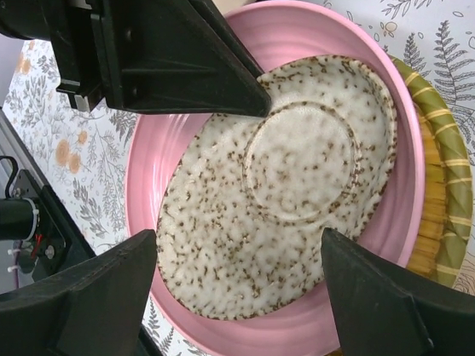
For the fingers to line up with the yellow woven-look plate at (x=439, y=251), the hand should shift 8.1 cm right.
Depth-wise, along the approach, the pink plate at (x=281, y=31) lies in front of the fingers by 10.6 cm.
In the left-right direction, the pink plate at (x=281, y=31) is displaced from the claw by 2.3 cm right.
From the look of it, the yellow woven-look plate at (x=439, y=251) is 13.3 cm from the camera.
